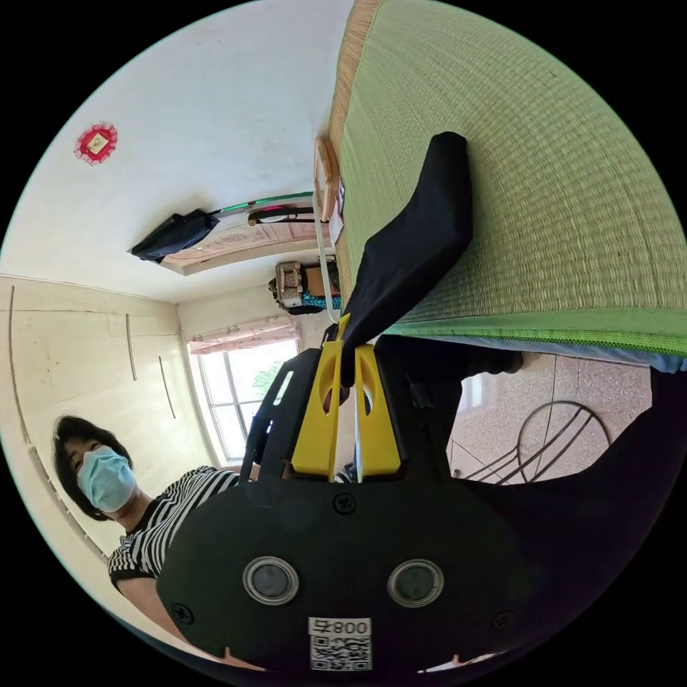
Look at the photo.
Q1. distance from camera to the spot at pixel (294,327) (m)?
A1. Approximately 2.814 m.

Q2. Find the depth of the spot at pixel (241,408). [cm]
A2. Approximately 322.4 cm.

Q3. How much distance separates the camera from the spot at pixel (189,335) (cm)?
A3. Approximately 276.5 cm.

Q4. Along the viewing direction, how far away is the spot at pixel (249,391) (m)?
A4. Approximately 3.166 m.

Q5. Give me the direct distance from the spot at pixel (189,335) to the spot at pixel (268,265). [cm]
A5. Approximately 195.2 cm.

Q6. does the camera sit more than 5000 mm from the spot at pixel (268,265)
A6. No.

